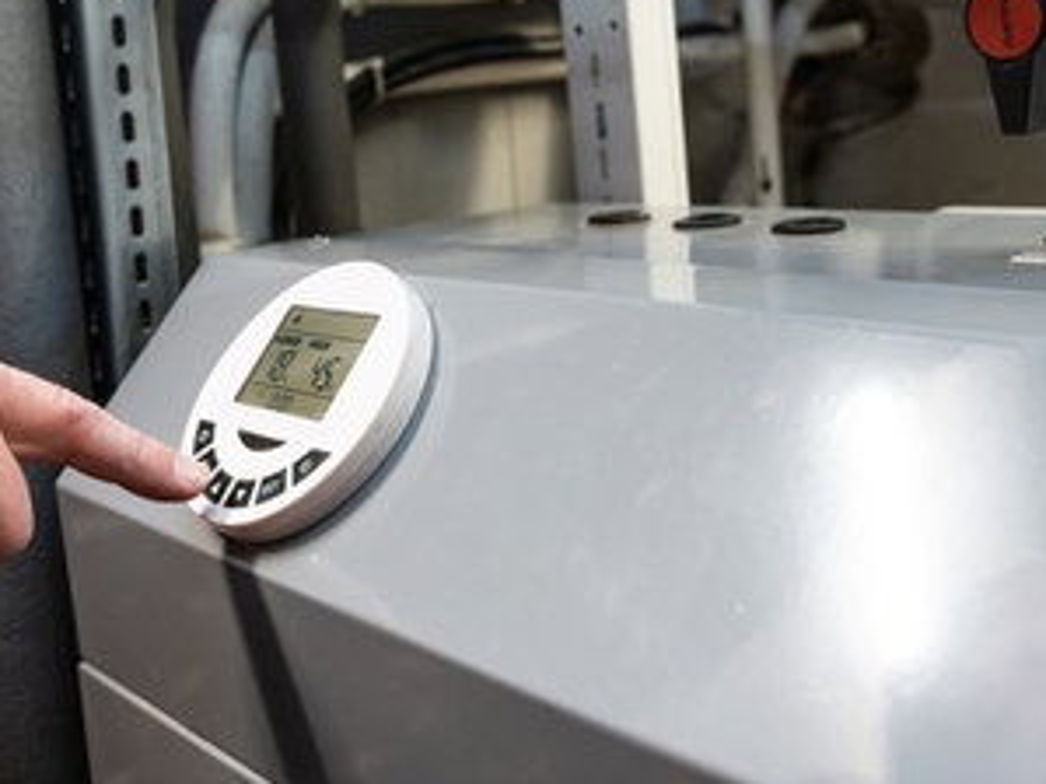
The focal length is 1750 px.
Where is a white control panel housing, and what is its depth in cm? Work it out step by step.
Pixel: (309, 400)
Edge pixels: (215, 526), (400, 278)
Apparent size = sqrt((400 - 215)**2 + (526 - 278)**2) = 309 px
Physical size ~ 12.1 cm
Depth = focal length * physical size / apparent size = 1750 * 12.1 / 309 = 68.5 cm
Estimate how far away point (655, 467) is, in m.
0.583
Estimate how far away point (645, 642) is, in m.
0.543
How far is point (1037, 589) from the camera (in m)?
0.498
